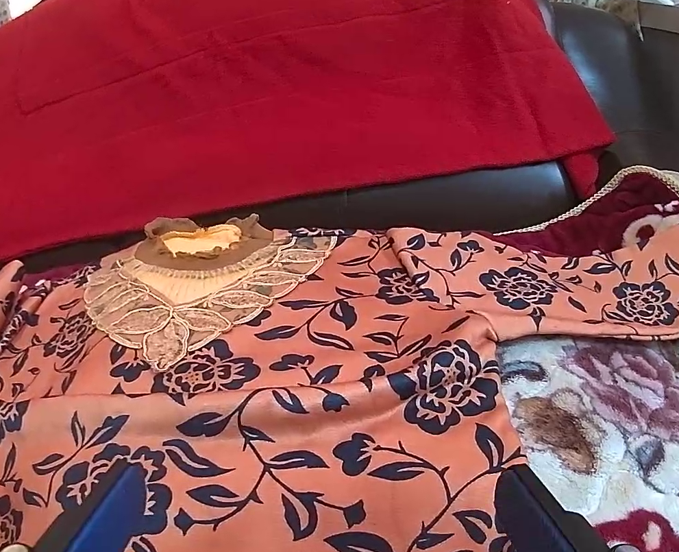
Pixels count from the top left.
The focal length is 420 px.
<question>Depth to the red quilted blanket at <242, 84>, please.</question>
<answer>Maybe 50.5 centimeters.</answer>
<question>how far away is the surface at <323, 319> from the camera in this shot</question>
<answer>Looks like 28.7 centimeters.</answer>
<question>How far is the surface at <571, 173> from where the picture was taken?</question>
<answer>The camera is 49.8 centimeters from the surface at <571, 173>.</answer>
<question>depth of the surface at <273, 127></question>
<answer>About 49.8 centimeters from the camera.</answer>
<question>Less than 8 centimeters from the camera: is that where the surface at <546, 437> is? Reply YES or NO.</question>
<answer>NO.</answer>
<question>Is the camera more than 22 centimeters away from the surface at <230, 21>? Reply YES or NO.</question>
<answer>YES.</answer>
